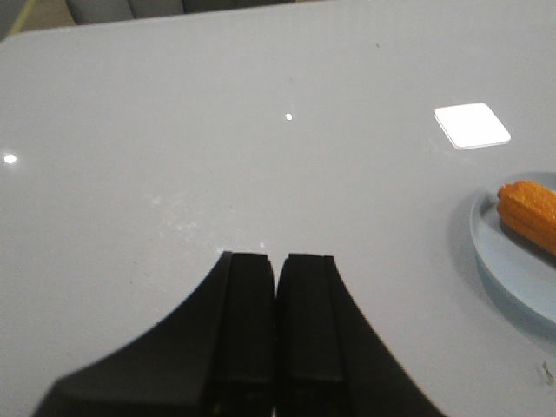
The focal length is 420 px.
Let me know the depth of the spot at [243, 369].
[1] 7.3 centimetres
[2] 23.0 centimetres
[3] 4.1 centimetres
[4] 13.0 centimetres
1
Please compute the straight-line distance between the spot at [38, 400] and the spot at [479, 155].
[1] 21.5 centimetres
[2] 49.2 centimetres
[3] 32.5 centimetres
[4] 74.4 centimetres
2
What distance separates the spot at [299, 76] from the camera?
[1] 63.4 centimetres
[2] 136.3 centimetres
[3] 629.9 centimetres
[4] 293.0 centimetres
1
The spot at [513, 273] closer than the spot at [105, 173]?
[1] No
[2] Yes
2
